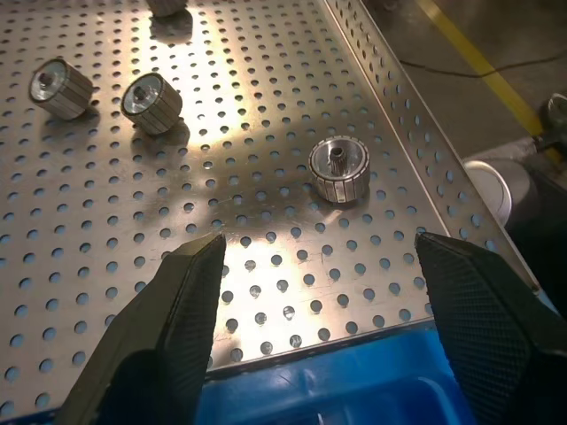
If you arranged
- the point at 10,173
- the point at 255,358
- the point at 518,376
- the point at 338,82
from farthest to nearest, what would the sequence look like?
the point at 338,82
the point at 10,173
the point at 255,358
the point at 518,376

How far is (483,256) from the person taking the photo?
0.078 metres

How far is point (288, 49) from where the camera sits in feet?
0.960

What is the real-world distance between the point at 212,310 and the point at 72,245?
0.516 feet

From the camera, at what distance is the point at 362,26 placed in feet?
0.934

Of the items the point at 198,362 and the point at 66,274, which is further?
the point at 66,274

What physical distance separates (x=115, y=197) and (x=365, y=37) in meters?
0.228

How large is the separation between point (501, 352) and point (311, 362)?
7.1 centimetres

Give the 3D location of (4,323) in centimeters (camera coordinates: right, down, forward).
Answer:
(-14.4, 5.6, 17.7)

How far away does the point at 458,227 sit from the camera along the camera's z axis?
0.663 ft

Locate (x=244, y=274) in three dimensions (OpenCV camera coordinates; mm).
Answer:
(-22, 33, 194)

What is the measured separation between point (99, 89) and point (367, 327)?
262 millimetres

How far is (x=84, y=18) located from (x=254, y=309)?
1.034 feet

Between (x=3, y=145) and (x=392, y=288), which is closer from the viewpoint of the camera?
(x=392, y=288)

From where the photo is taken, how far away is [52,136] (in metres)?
0.244

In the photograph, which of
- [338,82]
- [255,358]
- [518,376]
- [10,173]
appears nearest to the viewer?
[518,376]

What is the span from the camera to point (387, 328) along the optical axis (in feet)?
0.579

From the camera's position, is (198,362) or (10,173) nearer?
(198,362)

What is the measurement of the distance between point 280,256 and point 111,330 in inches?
5.39

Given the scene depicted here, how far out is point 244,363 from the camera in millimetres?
168

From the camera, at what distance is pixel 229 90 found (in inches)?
10.60

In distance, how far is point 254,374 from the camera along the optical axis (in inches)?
4.76

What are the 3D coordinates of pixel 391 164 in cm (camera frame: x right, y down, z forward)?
(7.3, -3.5, 23.3)
